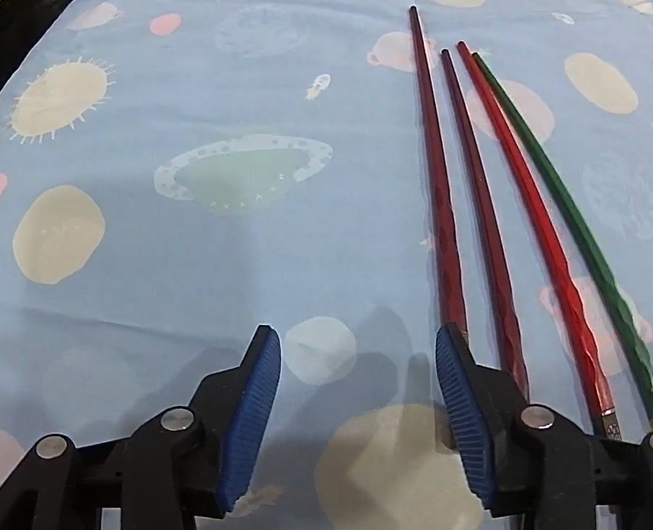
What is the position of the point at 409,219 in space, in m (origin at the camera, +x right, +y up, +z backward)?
(0.032, 0.017, -0.167)

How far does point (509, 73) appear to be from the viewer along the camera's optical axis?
0.685ft

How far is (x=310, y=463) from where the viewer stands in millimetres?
129

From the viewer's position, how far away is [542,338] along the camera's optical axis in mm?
145

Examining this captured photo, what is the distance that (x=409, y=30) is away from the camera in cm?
22.4

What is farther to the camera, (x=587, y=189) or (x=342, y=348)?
(x=587, y=189)

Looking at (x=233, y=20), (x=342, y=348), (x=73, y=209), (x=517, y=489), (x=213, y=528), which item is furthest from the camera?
(x=233, y=20)

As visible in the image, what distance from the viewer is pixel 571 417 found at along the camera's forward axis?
132mm

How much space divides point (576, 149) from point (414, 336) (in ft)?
0.417

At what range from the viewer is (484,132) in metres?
0.189

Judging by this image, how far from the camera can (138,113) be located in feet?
0.632

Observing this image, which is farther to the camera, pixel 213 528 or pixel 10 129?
pixel 10 129

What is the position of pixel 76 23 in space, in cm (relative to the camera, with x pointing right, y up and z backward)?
(-17.5, 15.8, -23.4)

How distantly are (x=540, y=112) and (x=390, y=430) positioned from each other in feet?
0.554

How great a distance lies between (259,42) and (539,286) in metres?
0.185

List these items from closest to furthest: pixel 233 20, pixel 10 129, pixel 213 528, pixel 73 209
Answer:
pixel 213 528 → pixel 73 209 → pixel 10 129 → pixel 233 20

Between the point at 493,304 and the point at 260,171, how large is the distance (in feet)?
0.344

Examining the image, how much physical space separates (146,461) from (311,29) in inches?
8.93

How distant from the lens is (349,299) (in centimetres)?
15.3

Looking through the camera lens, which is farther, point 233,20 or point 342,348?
point 233,20

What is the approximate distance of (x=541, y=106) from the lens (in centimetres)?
19.8

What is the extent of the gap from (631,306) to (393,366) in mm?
103

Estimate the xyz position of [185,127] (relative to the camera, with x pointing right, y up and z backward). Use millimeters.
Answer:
(-65, 61, -188)
